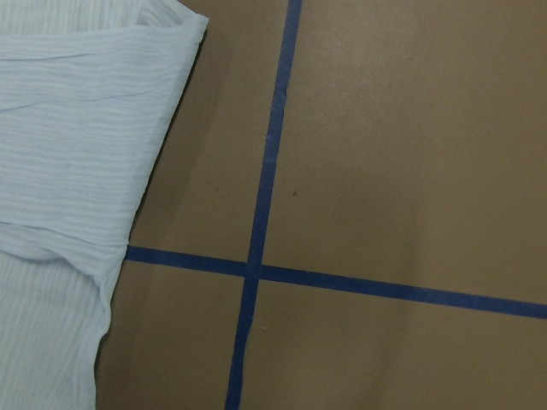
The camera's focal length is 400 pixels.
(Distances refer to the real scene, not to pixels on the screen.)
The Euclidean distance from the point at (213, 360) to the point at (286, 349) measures 5 cm.
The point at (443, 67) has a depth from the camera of 28 cm.
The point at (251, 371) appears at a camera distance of 26 cm.
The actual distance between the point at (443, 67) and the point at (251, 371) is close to 25 cm.
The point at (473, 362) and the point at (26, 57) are 38 cm apart.
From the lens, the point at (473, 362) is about 26 cm away.
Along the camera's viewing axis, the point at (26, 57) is 28 cm out.
